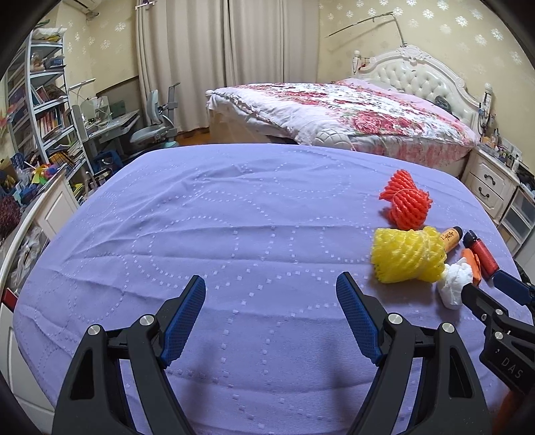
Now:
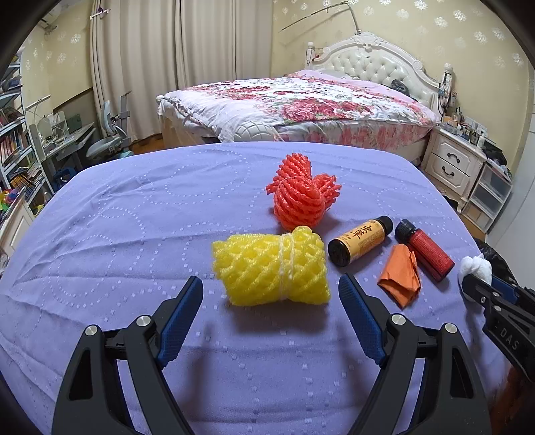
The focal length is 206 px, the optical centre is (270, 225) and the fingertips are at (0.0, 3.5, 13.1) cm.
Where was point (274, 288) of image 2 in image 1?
[418, 266]
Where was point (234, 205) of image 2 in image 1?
[349, 205]
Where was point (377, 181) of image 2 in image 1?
[443, 198]
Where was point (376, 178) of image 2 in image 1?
[442, 195]
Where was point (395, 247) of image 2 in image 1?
[464, 251]
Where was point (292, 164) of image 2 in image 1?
[404, 178]
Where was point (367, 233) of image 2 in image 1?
[451, 237]
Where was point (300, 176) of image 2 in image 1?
[413, 189]
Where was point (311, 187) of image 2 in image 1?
[423, 199]
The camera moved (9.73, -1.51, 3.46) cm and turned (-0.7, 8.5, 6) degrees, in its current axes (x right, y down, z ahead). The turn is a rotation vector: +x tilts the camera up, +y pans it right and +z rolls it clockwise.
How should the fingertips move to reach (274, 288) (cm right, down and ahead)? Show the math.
In image 1: (418, 266)
Lens distortion: too large to triangulate
Depth by eye ≈ 11.1 cm
Right of the camera = (x - centre x) * depth / focal length = (274 - 270) * 11.1 / 206 = 0.2 cm
Down from the camera = (y - centre y) * depth / focal length = (288 - 225) * 11.1 / 206 = 3.4 cm
From the fingertips = (right, down, depth) - fingertips = (0.2, 3.4, 11.1) - (0.0, 3.5, 13.1) = (0.2, -0.1, -2.0) cm
Is that point where the fingertips would close? yes
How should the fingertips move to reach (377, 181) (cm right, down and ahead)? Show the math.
In image 1: (443, 198)
Lens distortion: too large to triangulate
Depth by eye ≈ 25.4 cm
Right of the camera ≈ 14.8 cm
Down from the camera ≈ -6.1 cm
From the fingertips = (right, down, depth) - fingertips = (14.8, -6.1, 25.4) - (0.0, 3.5, 13.1) = (14.8, -9.6, 12.3) cm
Is that point where the fingertips would close? no
